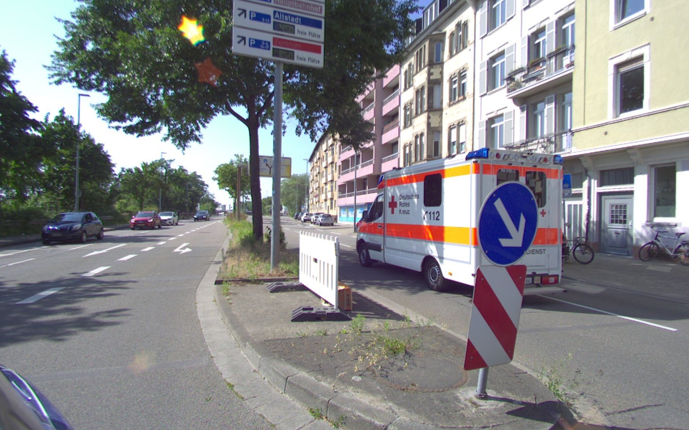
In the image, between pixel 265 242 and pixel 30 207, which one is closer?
pixel 265 242

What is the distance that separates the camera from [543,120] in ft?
66.8

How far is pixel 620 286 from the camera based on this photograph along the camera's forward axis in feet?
18.9

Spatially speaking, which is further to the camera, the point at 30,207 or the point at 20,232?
the point at 30,207

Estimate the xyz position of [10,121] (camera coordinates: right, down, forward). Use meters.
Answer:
(-19.53, -5.31, 22.19)

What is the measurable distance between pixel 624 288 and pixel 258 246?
1071 cm

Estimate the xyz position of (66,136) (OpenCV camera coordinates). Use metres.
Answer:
(-17.52, -4.84, 23.97)

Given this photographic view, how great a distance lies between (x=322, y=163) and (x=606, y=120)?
190 ft

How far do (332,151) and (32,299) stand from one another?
5670 cm

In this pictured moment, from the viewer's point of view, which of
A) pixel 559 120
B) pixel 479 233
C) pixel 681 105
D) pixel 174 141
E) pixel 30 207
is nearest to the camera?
pixel 479 233

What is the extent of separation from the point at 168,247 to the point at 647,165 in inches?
655

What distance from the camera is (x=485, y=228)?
253 cm

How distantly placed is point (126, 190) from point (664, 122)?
49887 millimetres

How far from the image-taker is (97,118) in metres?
14.3

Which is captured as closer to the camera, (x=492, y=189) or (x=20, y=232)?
(x=492, y=189)

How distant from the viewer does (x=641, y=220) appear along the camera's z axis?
5825 millimetres

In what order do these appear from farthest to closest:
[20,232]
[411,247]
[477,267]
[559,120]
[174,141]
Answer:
[20,232]
[559,120]
[174,141]
[411,247]
[477,267]

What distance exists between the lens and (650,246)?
5.87 m

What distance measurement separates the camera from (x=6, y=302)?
6.53 m

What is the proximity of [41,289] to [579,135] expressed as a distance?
18101 mm

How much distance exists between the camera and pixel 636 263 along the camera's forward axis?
19.0 ft

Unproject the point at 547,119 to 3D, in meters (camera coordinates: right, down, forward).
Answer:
(9.53, -4.38, 18.06)

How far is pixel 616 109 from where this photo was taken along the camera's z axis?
14.4 metres
